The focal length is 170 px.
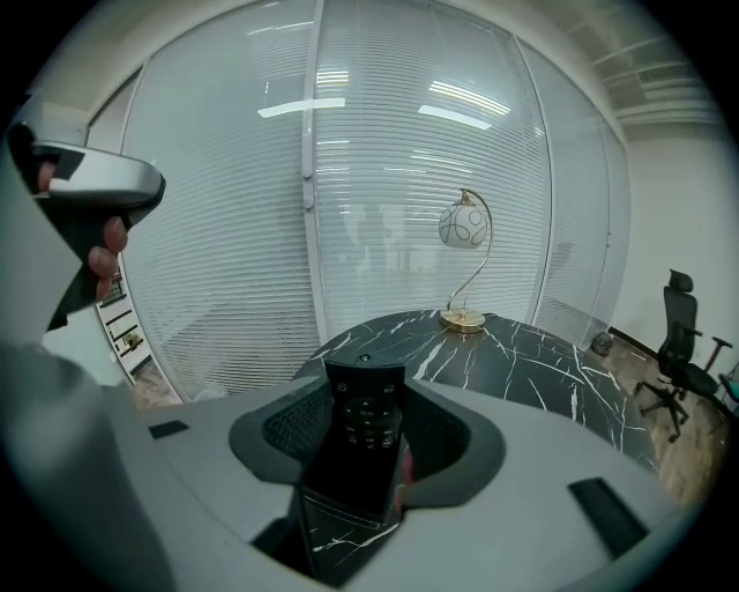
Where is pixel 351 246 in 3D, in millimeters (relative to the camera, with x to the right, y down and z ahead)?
(-58, -155, 558)

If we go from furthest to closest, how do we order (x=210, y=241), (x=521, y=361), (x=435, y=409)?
(x=210, y=241) > (x=521, y=361) > (x=435, y=409)

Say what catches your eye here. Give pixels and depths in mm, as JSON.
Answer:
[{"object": "black remote control", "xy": [361, 446], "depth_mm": 101}]

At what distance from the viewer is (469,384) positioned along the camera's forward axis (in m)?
0.293

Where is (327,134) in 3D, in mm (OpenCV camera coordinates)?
(-133, -509, 433)

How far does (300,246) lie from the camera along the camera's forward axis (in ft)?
1.769

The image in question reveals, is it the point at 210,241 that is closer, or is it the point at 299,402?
the point at 299,402

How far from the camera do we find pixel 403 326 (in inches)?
20.70

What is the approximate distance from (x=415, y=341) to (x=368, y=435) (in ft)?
1.211

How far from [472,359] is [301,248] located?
22.99 inches

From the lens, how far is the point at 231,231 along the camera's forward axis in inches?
19.28

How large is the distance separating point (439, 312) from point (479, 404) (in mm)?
580

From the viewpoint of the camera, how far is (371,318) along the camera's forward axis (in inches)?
25.44

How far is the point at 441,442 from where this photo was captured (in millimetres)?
64

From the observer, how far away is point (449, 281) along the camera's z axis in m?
0.630

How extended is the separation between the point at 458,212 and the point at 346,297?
43.6 cm

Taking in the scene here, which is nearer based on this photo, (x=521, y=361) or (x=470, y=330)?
(x=521, y=361)

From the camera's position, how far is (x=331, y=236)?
0.541 metres
